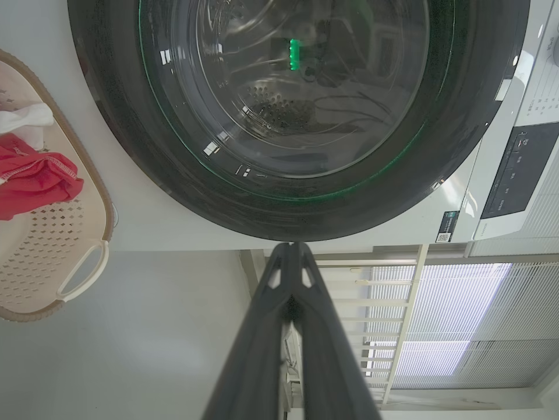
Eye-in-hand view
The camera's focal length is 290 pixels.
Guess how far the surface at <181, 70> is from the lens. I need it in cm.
36.2 cm
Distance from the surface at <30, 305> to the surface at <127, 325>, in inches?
16.2 in
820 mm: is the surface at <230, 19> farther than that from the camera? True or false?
False
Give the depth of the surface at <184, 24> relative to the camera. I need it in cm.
33.5 cm
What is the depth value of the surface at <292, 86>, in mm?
376 mm
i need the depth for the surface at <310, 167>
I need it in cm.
40.4 cm
